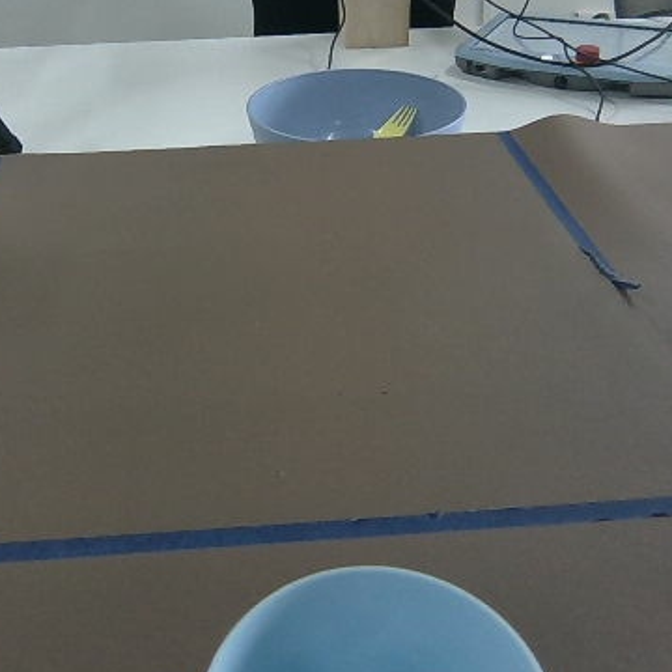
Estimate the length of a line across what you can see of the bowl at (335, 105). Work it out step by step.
Actual size ≈ 19.6 cm
Edge pixels: (247, 108), (463, 99)
Size in the image = √((463 - 247)² + (108 - 99)²) = 216 px
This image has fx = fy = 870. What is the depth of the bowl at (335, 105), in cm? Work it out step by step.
Distance = focal length · actual size / size in the image = 870 · 19.6 / 216 = 78.9 cm
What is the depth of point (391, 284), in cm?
49.6
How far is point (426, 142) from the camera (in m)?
0.674
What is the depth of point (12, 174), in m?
0.642
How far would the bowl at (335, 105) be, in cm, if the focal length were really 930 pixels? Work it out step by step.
Distance = focal length · actual size / size in the image = 930 · 19.6 / 216 = 84.4 cm
